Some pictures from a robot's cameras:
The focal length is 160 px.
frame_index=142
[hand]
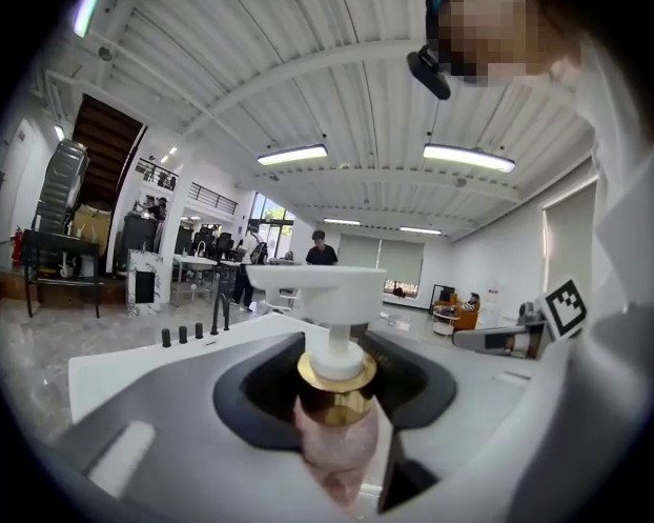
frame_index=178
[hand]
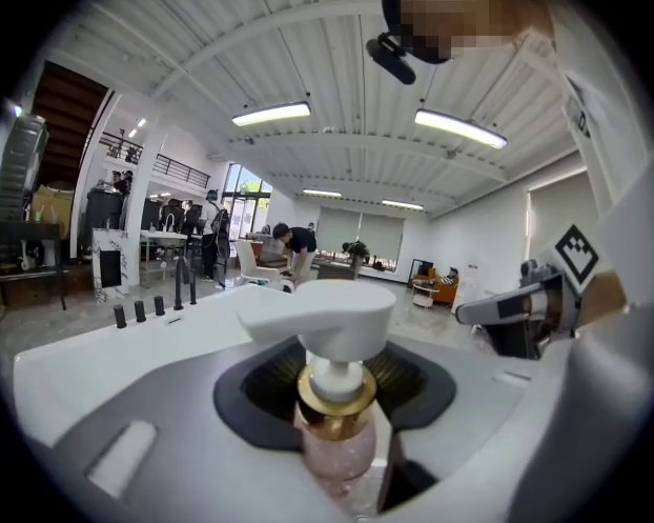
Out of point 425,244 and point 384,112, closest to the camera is point 384,112.
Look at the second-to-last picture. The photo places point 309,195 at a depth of 4.03 m.
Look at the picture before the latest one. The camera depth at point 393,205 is 3.67 m.
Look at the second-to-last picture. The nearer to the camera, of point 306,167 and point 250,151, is point 250,151.
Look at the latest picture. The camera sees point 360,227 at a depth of 4.81 m.
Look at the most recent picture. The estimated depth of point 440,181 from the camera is 2.88 m.
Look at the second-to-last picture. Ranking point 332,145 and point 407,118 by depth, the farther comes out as point 332,145.
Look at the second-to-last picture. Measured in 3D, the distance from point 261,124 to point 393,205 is 3.29 m.
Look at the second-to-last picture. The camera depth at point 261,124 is 1.72 m.
